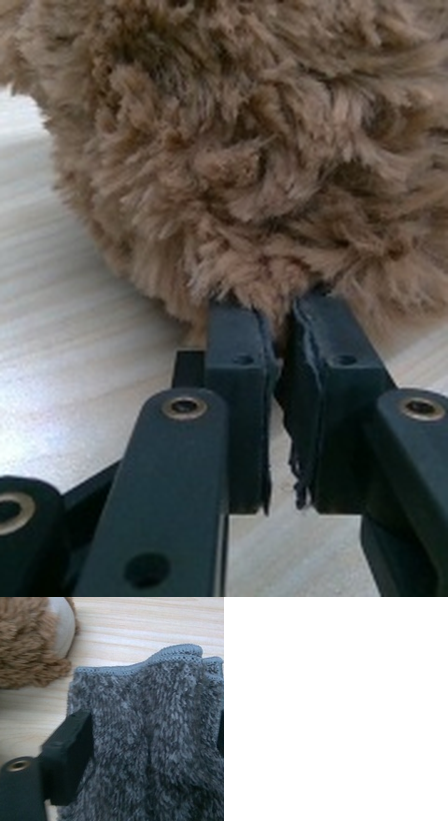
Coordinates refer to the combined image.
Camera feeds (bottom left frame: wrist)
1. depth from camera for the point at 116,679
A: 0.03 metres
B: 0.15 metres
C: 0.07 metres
B
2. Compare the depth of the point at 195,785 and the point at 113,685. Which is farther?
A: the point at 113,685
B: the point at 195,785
A
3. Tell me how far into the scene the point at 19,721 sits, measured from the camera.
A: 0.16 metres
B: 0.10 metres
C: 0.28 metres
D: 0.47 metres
A
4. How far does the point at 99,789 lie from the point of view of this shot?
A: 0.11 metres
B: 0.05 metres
A
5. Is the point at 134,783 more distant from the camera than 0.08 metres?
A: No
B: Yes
B
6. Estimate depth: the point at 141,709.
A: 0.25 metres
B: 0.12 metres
B
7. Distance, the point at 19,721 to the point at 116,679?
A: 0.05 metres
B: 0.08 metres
B
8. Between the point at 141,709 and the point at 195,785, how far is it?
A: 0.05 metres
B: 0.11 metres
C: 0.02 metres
A
